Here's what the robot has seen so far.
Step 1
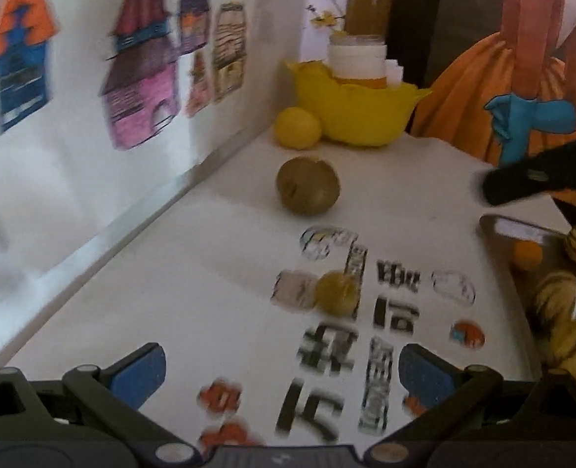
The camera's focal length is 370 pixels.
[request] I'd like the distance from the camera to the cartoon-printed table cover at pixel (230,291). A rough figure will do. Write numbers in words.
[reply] twenty-four centimetres
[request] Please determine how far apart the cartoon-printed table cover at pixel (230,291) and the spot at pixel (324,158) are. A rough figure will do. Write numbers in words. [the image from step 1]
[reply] twenty-seven centimetres
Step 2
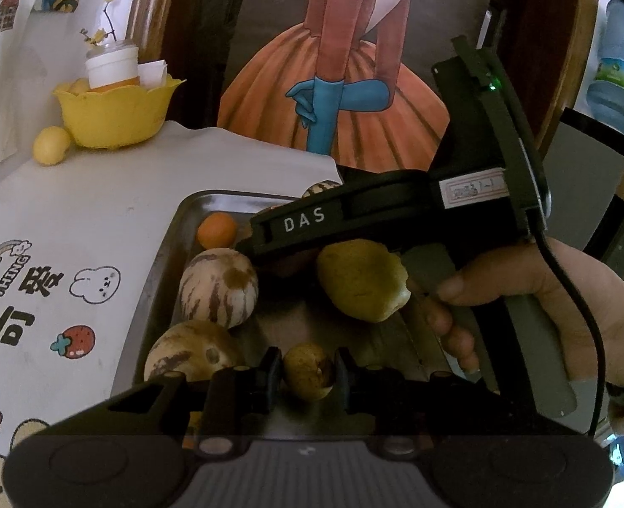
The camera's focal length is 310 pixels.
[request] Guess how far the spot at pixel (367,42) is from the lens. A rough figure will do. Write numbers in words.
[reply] sixty-three centimetres
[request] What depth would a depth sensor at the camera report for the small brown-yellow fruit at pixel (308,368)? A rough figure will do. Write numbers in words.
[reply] thirteen centimetres
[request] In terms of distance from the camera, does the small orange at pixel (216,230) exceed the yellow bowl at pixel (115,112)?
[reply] no
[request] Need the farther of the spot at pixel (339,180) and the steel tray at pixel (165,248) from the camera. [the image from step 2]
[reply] the spot at pixel (339,180)
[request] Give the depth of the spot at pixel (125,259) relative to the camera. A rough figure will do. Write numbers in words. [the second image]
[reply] twenty-one centimetres
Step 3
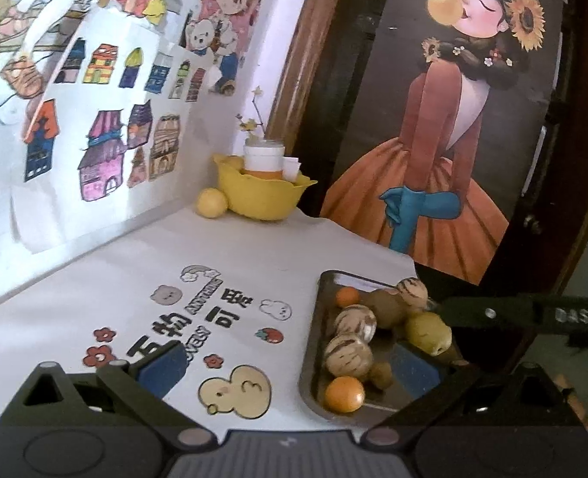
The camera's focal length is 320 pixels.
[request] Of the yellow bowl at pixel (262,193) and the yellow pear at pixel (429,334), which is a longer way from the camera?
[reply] the yellow bowl
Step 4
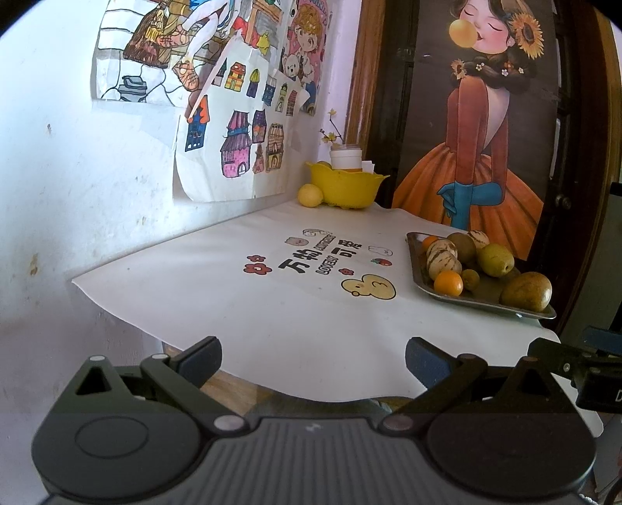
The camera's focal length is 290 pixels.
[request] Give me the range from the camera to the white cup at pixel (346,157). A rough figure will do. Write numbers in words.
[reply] sixty-seven centimetres
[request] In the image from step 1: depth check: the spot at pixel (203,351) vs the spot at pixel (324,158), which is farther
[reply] the spot at pixel (324,158)
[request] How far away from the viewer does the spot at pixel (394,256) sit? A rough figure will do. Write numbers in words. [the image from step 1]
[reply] thirty centimetres
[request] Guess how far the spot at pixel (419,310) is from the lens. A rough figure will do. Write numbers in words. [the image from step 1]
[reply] twenty-five centimetres
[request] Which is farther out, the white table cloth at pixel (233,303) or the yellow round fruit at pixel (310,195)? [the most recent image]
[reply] the yellow round fruit
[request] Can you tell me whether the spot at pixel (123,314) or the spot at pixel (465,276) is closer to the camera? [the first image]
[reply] the spot at pixel (123,314)
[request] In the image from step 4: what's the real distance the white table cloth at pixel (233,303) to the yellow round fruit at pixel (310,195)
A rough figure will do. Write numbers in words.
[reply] forty-seven centimetres
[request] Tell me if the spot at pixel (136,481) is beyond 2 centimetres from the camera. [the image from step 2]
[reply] yes
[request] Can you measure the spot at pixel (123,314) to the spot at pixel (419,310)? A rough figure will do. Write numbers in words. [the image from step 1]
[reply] twenty centimetres
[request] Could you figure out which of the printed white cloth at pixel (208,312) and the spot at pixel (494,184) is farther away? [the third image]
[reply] the spot at pixel (494,184)
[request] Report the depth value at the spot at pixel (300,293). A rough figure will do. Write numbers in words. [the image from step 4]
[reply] twenty-eight centimetres
